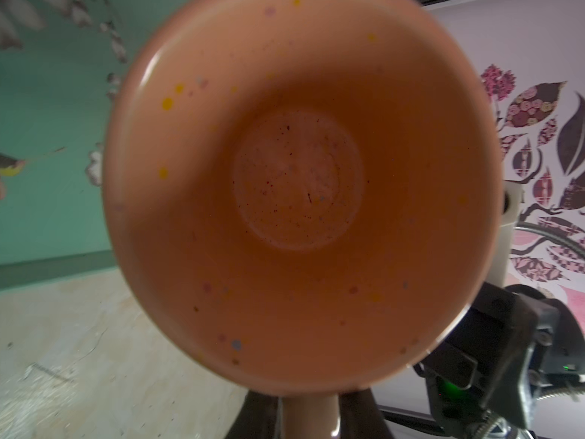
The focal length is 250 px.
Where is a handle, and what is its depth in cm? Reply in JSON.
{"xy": [308, 418], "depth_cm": 5.9}
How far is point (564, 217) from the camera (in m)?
0.569
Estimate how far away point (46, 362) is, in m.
0.174
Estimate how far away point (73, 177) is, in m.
0.188
